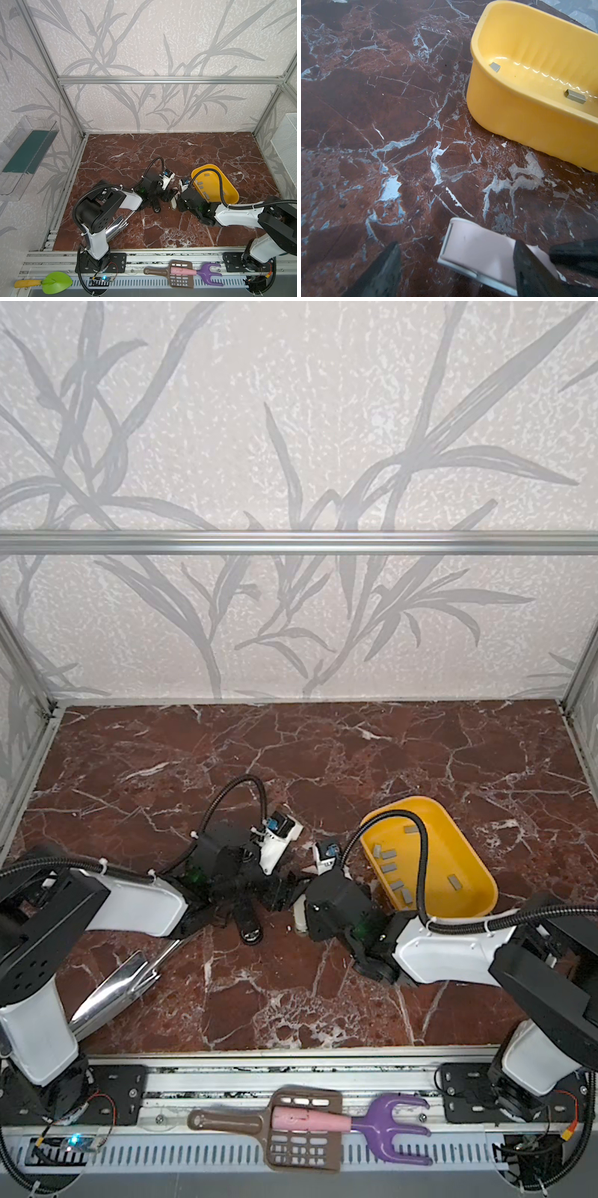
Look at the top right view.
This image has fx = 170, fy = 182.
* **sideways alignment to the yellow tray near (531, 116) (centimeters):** 6.4 right
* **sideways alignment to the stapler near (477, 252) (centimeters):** 1.4 right
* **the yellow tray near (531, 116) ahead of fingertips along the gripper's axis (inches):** 3.1
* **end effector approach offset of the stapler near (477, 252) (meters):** 0.006
